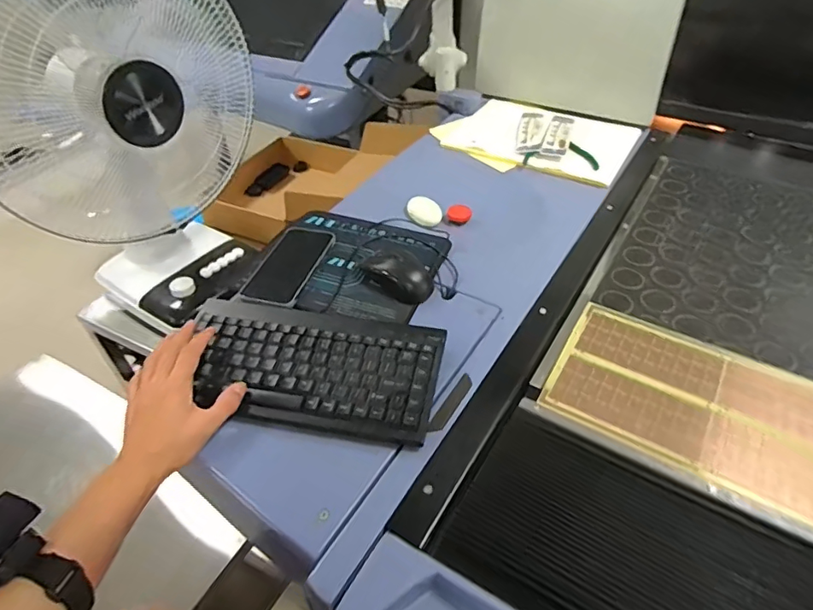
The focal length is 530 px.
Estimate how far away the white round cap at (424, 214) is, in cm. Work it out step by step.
Opposite edges: (405, 212), (442, 212)
Real size ≈ 6.1 cm
Apparent size = 442 - 405 = 37 px
Distance = focal length · real size / apparent size = 530 · 6.1 / 37 = 87.4 cm
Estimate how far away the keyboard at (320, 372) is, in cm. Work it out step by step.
Opposite edges: (194, 321), (441, 358)
Real size ≈ 27.4 cm
Apparent size = √((441 - 194)² + (358 - 321)²) = 250 px
Distance = focal length · real size / apparent size = 530 · 27.4 / 250 = 58.1 cm
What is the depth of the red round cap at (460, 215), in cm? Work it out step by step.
Opposite edges: (445, 215), (472, 215)
Real size ≈ 4.3 cm
Apparent size = 472 - 445 = 27 px
Distance = focal length · real size / apparent size = 530 · 4.3 / 27 = 84.4 cm
